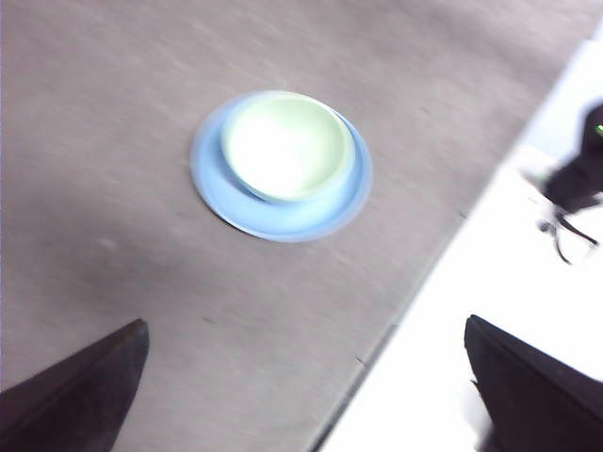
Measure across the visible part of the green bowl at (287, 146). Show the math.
Actual size ≈ 14.6 cm
Opposite edges: (222, 146), (353, 146)
Apparent size = 353 - 222 = 131 px
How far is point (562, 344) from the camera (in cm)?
46.9
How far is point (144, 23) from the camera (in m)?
0.59
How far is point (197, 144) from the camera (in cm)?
52.1
